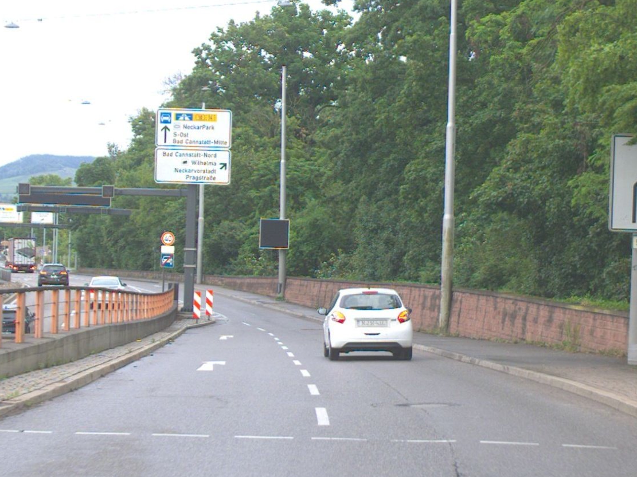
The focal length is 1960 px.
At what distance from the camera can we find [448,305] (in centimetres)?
7248

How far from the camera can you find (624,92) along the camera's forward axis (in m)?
30.5

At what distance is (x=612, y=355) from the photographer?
1606 inches

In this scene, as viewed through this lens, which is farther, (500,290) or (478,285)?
(478,285)

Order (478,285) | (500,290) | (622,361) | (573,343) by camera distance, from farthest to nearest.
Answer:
(478,285) > (500,290) > (573,343) > (622,361)

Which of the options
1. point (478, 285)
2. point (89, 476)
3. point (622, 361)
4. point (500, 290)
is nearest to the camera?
point (89, 476)

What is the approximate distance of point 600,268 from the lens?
155ft

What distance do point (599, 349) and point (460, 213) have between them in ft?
99.0

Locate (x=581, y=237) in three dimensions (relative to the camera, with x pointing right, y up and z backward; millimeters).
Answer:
(6225, 32, -46632)

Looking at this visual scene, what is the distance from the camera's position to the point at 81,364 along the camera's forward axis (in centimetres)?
3012

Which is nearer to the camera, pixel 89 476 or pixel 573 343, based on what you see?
pixel 89 476

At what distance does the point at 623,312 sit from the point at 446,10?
35314 mm

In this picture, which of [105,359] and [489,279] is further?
[489,279]

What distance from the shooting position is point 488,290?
64.8m

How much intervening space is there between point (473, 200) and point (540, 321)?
17490mm

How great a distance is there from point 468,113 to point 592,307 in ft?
86.2

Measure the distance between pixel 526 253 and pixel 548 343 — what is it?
960 centimetres

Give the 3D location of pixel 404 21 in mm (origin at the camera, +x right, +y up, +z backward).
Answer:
(3362, 8469, -77203)

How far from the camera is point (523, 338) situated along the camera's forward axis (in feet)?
174

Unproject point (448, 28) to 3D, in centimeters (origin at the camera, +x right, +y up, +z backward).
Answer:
(508, 815, -7697)

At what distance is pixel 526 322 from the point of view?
6086 centimetres

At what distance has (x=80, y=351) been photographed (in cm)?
3294

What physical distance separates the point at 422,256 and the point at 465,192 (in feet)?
17.1
